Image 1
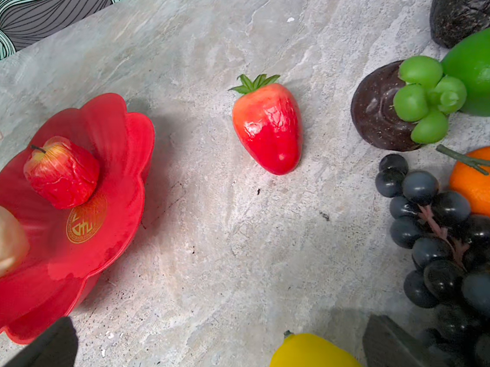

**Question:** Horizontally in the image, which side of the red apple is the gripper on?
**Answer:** right

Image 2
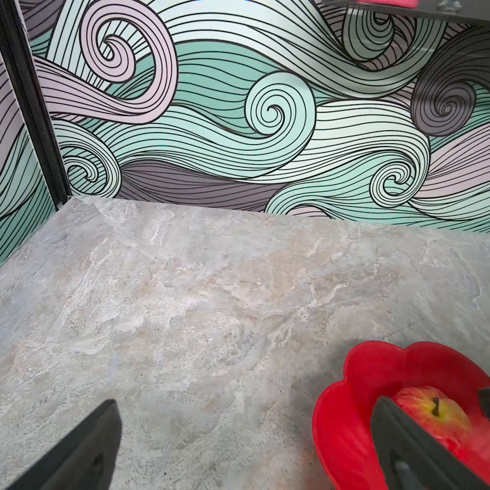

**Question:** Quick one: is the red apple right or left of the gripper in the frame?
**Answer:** right

